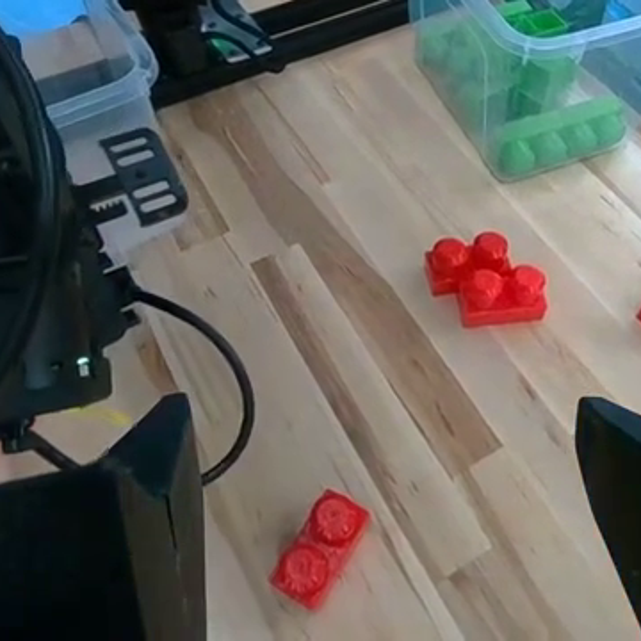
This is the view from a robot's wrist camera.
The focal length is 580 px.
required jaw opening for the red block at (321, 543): 34 mm
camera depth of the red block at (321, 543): 334 mm
